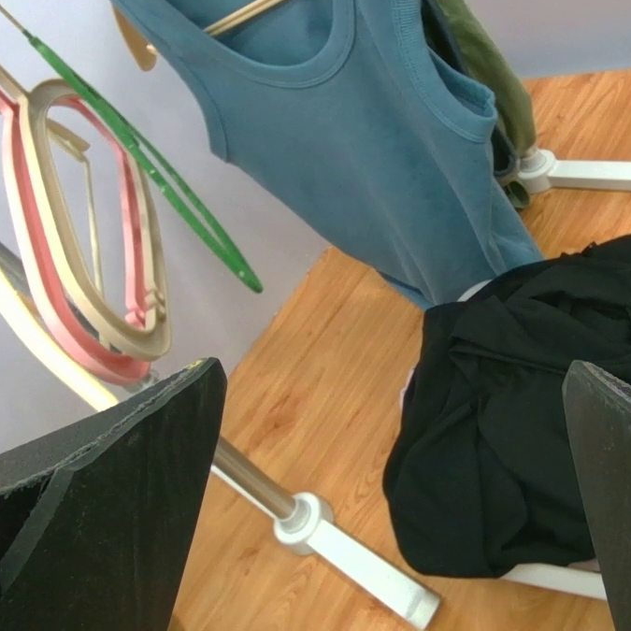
In the camera image, which side of the black cloth @ 618,307 is the hand on: right or left?

left

On which side of the blue cloth @ 348,120 do the gripper's jaws appear in the photo, left or right?

right

For the blue cloth @ 348,120 to reach the black cloth @ 618,307, which vertical direction in the image does it need to move?

down

i'm wondering: would 70 centimetres forward leave the fingertips short of the blue cloth @ 348,120? (yes/no)

no

